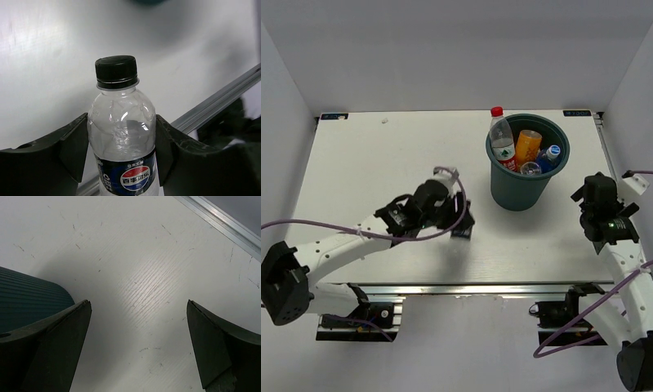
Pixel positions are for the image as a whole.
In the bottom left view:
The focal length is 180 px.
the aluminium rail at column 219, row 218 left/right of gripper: right
